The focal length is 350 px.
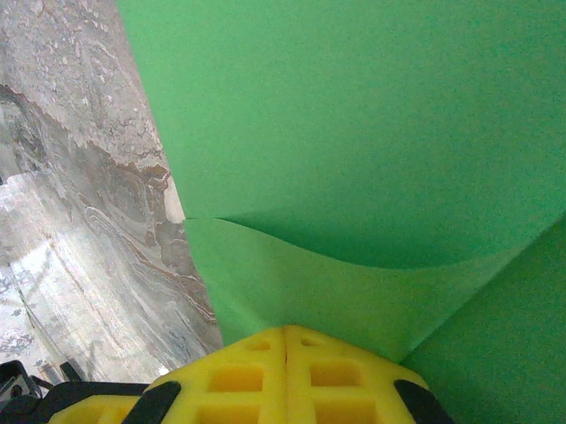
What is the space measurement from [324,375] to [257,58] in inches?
2.62

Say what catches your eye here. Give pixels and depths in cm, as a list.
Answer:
- paper (371, 132): 5.8 cm

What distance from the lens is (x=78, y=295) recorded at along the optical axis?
0.862ft

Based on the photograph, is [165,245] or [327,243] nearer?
[327,243]

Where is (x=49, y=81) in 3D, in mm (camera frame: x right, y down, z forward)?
(-105, -59, 154)

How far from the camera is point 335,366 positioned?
71 mm

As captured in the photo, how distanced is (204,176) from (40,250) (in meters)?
0.298

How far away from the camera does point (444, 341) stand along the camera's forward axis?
0.062 metres

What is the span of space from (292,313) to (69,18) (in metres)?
0.126

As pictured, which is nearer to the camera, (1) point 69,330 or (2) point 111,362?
(2) point 111,362

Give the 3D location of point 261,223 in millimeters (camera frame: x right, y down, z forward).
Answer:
(-6, 3, 86)

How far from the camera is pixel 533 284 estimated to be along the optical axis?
0.049 m

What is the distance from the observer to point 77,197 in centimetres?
18.3

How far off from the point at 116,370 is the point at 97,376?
90 millimetres

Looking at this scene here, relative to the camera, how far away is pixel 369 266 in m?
0.068

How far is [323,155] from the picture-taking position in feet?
0.218

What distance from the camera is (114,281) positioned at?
18.7 centimetres

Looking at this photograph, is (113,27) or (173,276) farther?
(173,276)
